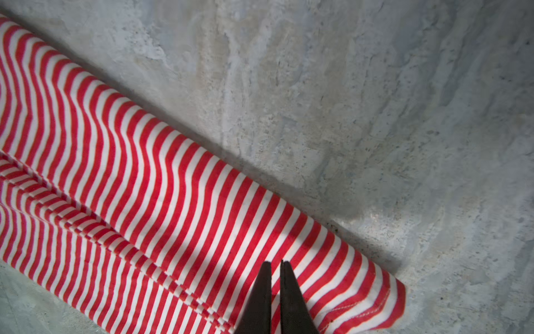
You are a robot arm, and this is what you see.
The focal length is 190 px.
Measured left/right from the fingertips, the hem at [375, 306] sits 2.2 in to the right.
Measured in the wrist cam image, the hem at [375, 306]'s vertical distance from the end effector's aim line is 0.9 in down.
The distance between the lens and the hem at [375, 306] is 4.0 in.
